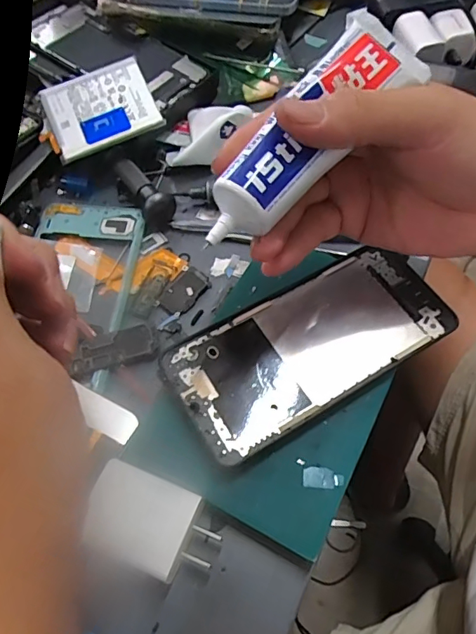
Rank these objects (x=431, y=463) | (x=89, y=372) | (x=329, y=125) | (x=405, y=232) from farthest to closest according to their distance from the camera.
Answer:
(x=431, y=463) → (x=89, y=372) → (x=405, y=232) → (x=329, y=125)

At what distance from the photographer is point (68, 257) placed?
1.077 ft

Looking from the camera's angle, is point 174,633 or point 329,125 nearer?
point 329,125

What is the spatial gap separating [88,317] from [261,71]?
0.263 m

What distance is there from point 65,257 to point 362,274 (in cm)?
19.8

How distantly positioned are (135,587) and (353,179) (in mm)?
230

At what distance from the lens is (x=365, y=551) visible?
0.877 metres

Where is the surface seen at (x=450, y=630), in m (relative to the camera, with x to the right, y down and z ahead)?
(0.200, 0.295, 0.451)

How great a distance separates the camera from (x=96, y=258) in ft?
1.073

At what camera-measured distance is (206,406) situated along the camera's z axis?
24.9 centimetres

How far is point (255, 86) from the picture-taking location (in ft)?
1.342

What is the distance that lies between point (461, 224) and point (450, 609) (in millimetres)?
411

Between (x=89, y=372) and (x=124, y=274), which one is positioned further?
(x=124, y=274)

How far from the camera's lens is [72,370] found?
28.1 cm

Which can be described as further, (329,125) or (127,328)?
(127,328)

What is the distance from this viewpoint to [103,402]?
0.270 metres

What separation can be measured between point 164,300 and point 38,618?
0.195 meters

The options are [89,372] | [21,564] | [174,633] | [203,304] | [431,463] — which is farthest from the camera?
[431,463]

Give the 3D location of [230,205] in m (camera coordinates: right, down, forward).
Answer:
(-0.003, -0.045, 0.195)

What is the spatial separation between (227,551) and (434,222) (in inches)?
7.67

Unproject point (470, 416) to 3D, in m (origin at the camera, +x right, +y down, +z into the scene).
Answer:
(0.247, 0.105, 0.509)

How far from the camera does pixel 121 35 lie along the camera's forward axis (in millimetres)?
402

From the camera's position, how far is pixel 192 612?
0.749 ft
